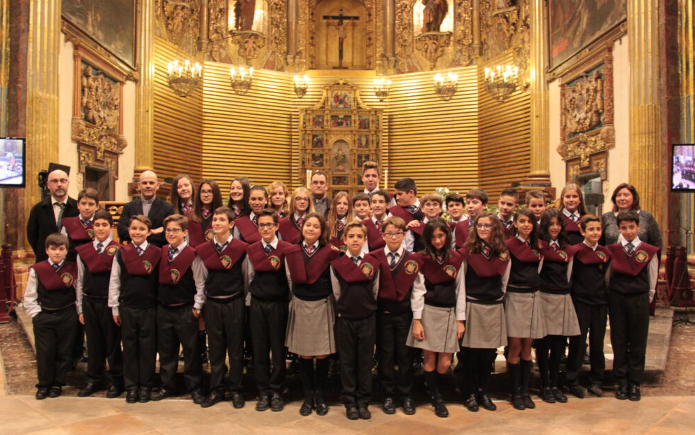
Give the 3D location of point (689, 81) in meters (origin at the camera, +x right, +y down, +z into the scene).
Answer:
(4.48, -1.78, 7.36)

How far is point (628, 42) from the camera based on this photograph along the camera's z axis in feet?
27.0

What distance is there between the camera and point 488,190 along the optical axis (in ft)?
43.4

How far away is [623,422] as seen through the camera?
361 centimetres

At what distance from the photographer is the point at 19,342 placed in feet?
18.0

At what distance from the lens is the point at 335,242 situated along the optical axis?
4307mm

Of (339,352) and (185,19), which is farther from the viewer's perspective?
(185,19)

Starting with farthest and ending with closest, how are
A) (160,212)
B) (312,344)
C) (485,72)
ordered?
1. (485,72)
2. (160,212)
3. (312,344)

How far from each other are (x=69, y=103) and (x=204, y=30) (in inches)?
214

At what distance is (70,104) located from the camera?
8806 mm

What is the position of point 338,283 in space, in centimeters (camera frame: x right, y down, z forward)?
(-6, 46, 391)

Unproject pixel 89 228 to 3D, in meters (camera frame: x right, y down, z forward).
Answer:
(-2.11, 0.09, 4.58)

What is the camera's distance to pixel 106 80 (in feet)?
33.2

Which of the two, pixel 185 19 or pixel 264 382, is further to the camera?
pixel 185 19

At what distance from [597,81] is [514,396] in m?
7.02

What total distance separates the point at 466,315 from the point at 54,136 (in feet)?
21.8

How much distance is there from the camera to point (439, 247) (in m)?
3.89

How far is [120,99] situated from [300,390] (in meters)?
8.33

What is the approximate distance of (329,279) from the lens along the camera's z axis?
397 centimetres

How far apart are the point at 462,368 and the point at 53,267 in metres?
3.25

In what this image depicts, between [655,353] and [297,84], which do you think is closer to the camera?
[655,353]

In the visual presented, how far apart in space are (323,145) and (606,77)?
6819 millimetres

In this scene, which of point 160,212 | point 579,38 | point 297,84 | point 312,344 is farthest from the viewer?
point 297,84
